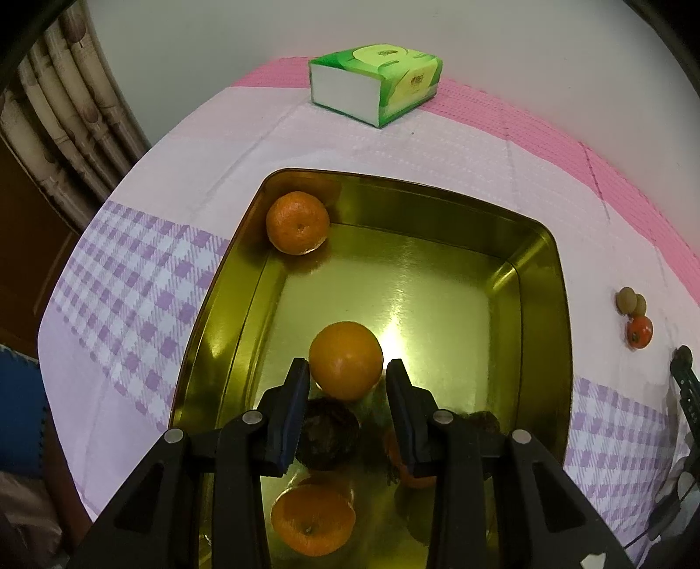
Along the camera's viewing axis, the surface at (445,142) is 8.9 inches out.
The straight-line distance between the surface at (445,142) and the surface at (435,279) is 6.3 inches.
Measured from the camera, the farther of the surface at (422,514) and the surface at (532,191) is the surface at (532,191).
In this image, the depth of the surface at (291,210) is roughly 5.7 inches.
